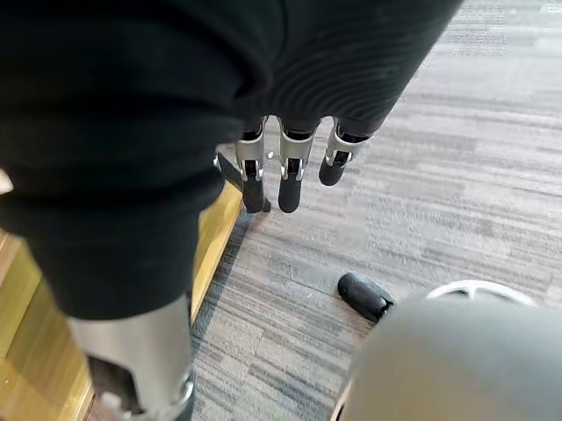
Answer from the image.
Of the spot at pixel <28, 232> and the spot at pixel <494, 145>, which is a longer way from the camera? Return JSON. -> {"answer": "spot at pixel <494, 145>"}
How much greater is the camera distance to the spot at pixel <543, 272> than to the spot at pixel <443, 361> (inches)? Round it. Return JSON. -> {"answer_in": 13}
Need depth of the spot at pixel <331, 348> from the camera. Answer in inches. Round it. Return JSON. -> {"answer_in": 21}
How far off is the spot at pixel <297, 384> from whoever took this picture (inches)? Round it. Return JSON. -> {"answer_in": 21}
Is the spot at pixel <337, 363> in excess of 50 inches from the lens? Return JSON. -> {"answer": false}
